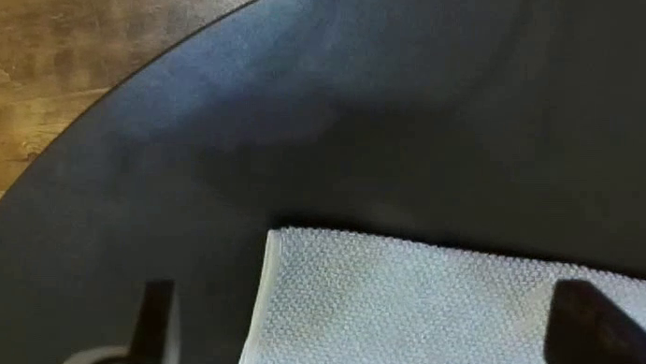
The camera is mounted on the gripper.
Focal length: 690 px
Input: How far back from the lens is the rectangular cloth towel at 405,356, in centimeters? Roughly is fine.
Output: 46
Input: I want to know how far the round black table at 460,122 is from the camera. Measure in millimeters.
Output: 452
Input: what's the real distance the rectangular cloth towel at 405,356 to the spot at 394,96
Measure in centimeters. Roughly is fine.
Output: 17
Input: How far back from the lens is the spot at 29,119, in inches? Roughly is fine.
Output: 46
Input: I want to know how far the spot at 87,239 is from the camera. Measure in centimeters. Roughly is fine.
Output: 45
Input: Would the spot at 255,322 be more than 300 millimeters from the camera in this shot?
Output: Yes.
